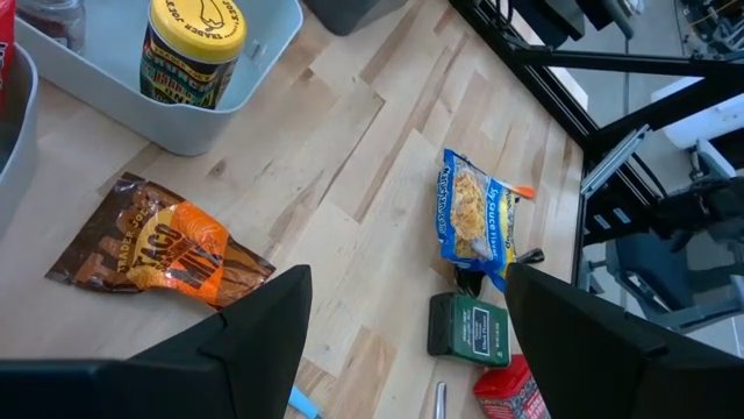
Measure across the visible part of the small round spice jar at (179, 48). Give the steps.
Physical size ≈ 5.2 cm
Endpoints: (144, 44), (238, 57)
Size in pixels = sqrt((238 - 144)^2 + (57 - 44)^2) = 95 px
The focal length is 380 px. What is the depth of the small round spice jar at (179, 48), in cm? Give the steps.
Distance from the camera = focal length * physical size / size in pixels = 380 * 5.2 / 95 = 20.8 cm
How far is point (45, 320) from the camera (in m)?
0.215
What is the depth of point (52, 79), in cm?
24.7
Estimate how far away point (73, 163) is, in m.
0.246
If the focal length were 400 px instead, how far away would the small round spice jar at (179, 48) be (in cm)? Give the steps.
Distance from the camera = focal length * physical size / size in pixels = 400 * 5.2 / 95 = 21.9 cm
